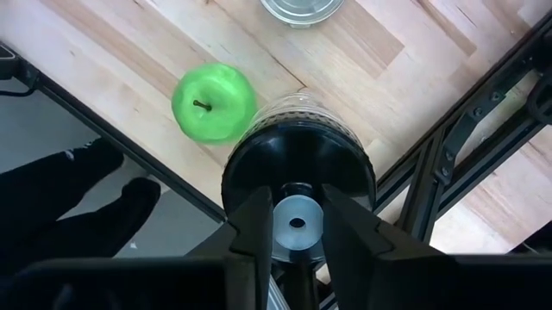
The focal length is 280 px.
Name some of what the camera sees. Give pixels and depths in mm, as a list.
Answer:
- black lid (298, 169): 117 mm
- small pale knob (297, 222): 107 mm

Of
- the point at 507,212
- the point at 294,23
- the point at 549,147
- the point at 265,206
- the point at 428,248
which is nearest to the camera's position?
the point at 428,248

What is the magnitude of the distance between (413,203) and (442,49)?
161mm

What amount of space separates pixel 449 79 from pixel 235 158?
0.882 feet

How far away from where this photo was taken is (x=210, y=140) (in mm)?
260

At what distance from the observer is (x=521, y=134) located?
10.88 inches

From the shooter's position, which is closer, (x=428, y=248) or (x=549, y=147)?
(x=428, y=248)

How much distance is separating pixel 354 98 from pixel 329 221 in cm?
23.4

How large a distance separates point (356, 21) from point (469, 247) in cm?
29.6

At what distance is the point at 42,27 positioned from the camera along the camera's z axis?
1.003 ft

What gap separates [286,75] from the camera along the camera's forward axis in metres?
0.301

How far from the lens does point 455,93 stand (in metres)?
0.291

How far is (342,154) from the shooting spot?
115 mm

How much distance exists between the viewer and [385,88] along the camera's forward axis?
296 millimetres

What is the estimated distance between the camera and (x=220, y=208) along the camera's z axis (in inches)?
13.95

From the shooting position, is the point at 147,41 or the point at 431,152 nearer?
the point at 431,152

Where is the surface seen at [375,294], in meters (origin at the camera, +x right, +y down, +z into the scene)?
(0.023, 0.032, 0.063)

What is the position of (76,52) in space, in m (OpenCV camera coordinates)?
(-0.222, -0.114, 0.311)
